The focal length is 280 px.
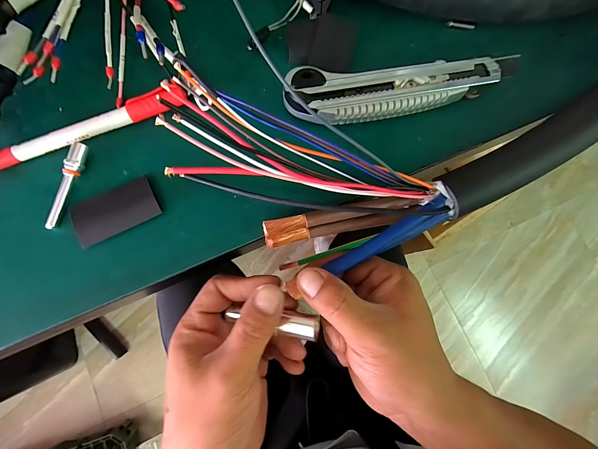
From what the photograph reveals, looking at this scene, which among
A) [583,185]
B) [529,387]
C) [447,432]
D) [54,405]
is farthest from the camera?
[583,185]

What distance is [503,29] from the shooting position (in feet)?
0.76

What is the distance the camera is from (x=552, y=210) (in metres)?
1.12

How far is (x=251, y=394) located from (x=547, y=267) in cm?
132.0

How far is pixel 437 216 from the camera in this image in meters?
0.19

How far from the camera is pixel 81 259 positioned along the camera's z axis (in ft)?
0.56

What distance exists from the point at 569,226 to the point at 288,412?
1307 mm

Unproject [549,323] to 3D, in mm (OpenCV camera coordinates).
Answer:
(921, 367, 1075)

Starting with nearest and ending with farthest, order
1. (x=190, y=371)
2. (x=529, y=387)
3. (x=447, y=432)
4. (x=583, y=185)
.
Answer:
(x=190, y=371) → (x=447, y=432) → (x=529, y=387) → (x=583, y=185)

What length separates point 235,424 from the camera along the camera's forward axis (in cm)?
15.1

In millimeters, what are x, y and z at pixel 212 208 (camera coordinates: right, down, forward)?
(-59, -11, 187)

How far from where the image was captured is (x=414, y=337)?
166 millimetres

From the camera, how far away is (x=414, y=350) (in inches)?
6.42

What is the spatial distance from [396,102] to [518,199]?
1152 mm

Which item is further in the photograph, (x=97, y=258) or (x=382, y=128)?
(x=382, y=128)

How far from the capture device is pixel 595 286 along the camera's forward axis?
1.10 meters

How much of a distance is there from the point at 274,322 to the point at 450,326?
1.06 meters

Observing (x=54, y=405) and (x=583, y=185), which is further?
(x=583, y=185)

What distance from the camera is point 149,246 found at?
0.18m

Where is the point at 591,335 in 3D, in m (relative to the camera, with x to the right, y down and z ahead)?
(1.065, 0.405, 1.071)

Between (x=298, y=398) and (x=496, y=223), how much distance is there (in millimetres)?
1051

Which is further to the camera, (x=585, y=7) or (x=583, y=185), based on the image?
(x=583, y=185)

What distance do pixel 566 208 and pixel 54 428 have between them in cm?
194.1
